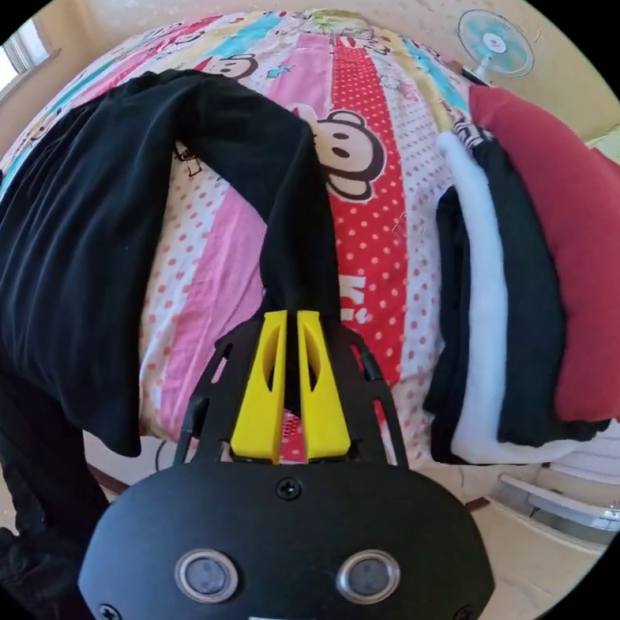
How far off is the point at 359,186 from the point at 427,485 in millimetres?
317

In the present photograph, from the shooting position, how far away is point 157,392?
0.183 metres

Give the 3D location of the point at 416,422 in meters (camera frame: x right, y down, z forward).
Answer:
(0.132, 0.134, 0.233)

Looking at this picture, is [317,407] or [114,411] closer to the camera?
[317,407]

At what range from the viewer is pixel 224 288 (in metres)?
0.214

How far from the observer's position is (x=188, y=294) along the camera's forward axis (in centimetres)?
20.9

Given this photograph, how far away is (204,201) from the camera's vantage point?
0.239 metres

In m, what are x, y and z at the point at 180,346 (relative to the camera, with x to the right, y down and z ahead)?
(-0.129, 0.036, 0.196)

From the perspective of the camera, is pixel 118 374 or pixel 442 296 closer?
pixel 118 374

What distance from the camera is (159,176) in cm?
22.3

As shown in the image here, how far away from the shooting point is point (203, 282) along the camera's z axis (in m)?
0.214

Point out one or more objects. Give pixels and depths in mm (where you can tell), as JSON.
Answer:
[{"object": "black long sleeve shirt", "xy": [67, 247]}, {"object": "cartoon-print cover", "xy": [375, 263], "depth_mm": 249}]

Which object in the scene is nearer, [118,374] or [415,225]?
[118,374]

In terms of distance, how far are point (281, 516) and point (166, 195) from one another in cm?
33.4

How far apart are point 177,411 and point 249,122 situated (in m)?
0.384

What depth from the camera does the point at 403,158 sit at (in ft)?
0.994

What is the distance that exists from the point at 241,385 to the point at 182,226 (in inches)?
9.34

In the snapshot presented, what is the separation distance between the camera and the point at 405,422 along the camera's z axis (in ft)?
0.754
